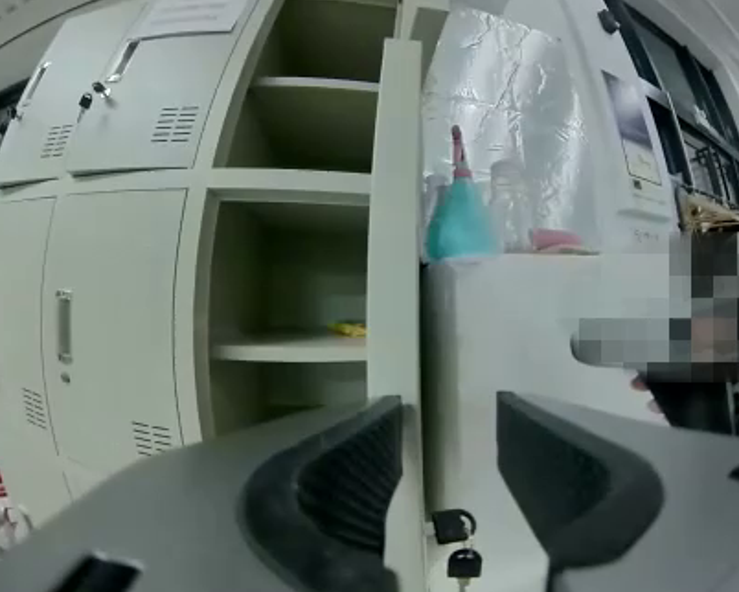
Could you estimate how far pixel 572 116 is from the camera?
0.46 m

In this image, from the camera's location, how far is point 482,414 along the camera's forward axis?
300mm

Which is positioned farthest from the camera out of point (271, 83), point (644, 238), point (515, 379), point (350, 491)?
point (644, 238)

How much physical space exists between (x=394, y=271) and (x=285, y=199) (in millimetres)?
316

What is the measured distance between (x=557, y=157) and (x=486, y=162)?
0.619ft

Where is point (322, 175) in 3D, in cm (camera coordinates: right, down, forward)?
(-6.8, -15.9, 35.9)

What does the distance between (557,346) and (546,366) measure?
3.1cm

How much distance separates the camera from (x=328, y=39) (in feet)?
1.60

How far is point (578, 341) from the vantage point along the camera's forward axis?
0.447 feet

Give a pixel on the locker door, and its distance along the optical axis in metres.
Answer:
[399, 236], 0.112 metres

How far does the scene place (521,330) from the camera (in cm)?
30.6

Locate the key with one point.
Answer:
(464, 565)

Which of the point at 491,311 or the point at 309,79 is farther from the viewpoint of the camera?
the point at 309,79

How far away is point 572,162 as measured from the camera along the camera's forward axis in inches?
17.99

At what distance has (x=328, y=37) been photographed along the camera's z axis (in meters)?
0.48

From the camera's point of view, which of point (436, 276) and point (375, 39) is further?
point (375, 39)

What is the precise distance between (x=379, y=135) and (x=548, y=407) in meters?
0.13

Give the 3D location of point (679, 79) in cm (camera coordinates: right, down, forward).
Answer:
(337.0, -247.9, 127.4)

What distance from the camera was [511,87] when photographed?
45.6 centimetres
